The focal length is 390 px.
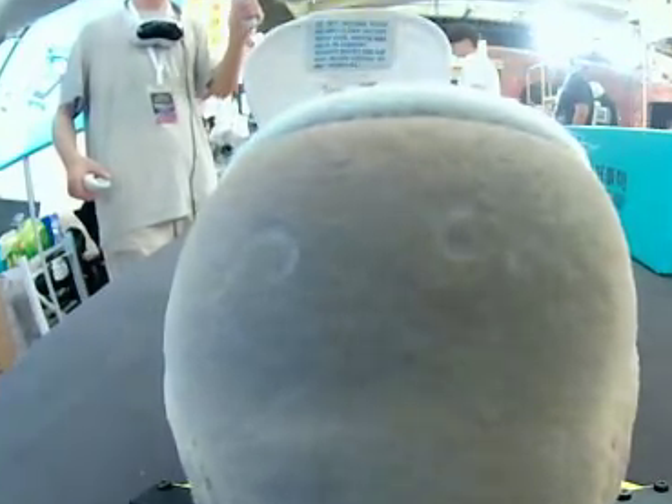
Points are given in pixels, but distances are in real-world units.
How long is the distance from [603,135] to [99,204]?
40.15 inches

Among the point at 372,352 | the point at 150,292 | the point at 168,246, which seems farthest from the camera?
the point at 168,246

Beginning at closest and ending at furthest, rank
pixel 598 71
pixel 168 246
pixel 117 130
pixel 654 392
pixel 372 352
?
1. pixel 372 352
2. pixel 654 392
3. pixel 168 246
4. pixel 117 130
5. pixel 598 71

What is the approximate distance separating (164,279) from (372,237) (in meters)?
0.443

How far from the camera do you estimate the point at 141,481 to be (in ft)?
0.447

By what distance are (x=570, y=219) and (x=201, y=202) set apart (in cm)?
107.5

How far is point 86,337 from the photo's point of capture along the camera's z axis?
0.304 metres

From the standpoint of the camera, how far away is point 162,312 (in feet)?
1.083

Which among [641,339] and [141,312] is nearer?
[641,339]

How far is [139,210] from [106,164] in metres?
0.153

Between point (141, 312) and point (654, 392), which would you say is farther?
point (141, 312)

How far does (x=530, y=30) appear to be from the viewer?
4.260 metres

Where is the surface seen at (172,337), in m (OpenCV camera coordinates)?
(-0.026, 0.012, 0.055)

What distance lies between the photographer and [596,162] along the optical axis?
14.93 inches

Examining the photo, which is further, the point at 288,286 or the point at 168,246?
the point at 168,246

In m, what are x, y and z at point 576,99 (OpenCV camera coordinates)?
(1.781, -1.323, 2.440)

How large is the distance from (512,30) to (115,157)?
5362 millimetres

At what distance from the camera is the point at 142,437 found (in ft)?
0.544

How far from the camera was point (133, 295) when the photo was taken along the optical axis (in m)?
0.395

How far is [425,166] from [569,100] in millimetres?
3266

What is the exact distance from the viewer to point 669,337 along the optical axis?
0.174 meters

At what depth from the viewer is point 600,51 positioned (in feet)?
13.085

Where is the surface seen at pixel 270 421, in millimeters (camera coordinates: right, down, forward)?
(-9, 21, 45)
